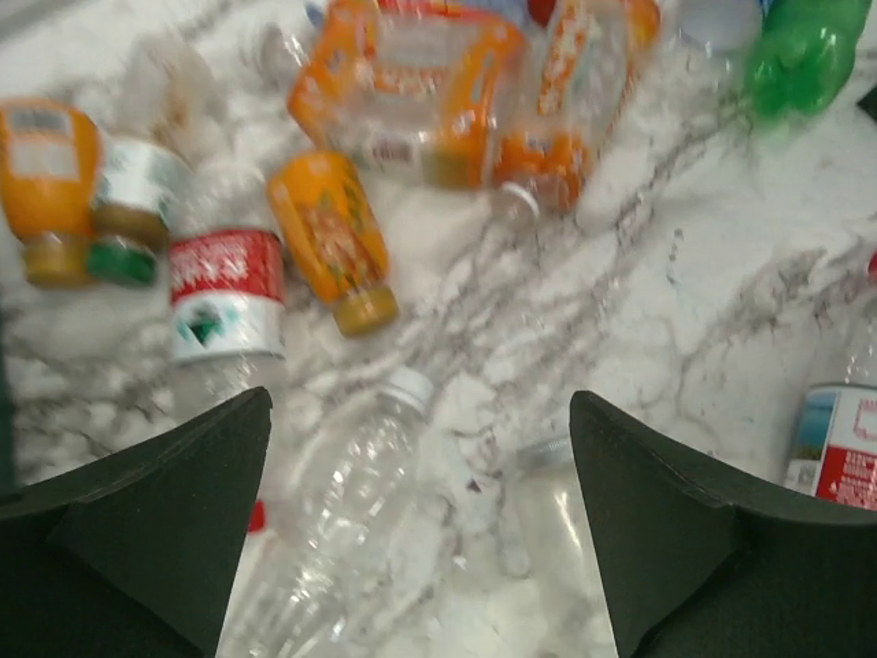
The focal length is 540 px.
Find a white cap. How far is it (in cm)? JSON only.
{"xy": [406, 384], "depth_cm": 32.7}
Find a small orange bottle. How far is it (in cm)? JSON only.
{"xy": [50, 143], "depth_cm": 34.6}
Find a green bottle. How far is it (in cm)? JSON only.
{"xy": [802, 61], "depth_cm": 33.4}
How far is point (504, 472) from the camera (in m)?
0.34
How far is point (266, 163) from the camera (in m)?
0.40
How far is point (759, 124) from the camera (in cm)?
39.3
